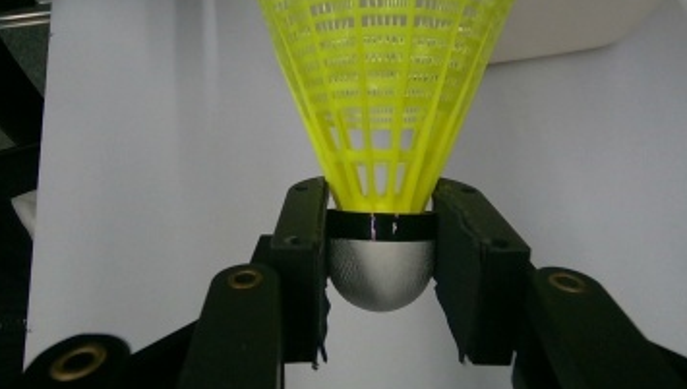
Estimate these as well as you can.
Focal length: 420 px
### From where this photo was taken, how far away is the surface at (566, 59) (centimeters)? Tell me briefly.
28.8cm from the camera.

### If you stretched a string from the surface at (362, 29) straight to the surface at (521, 179), how long would it be (centimeters)? Answer in a sentence.
They're about 22.1cm apart.

### What's the 3D distance the surface at (204, 188) to the surface at (566, 59) (centimeters)? Tell me briefly.
~25.8cm

### What's the camera's distance to the surface at (362, 29) (centimeters)? Tell me briefly.
Estimated at 6.8cm.

